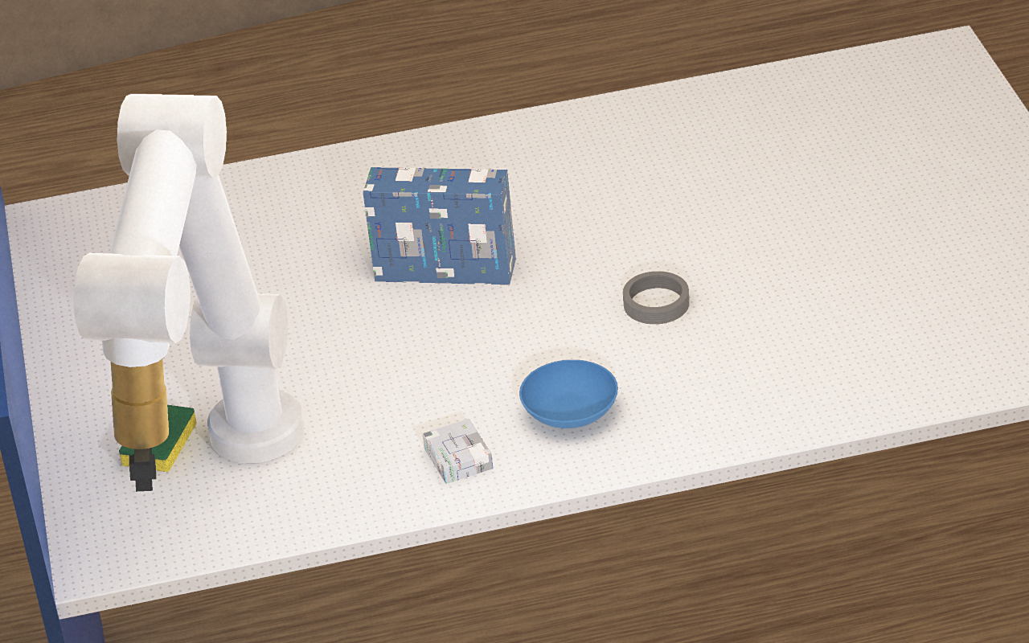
(1) Hey, which is nearer the camera, the point at x=890, y=26 or the bowl at x=568, y=393?
Solution: bowl at x=568, y=393
(2) How far is the box at x=440, y=225 from me, looking through this camera? In feet, please.
Solution: 13.1
(3) Measure the straight-line distance from the bowl at x=568, y=393 to the point at x=601, y=511. In feet, please.
Solution: 3.9
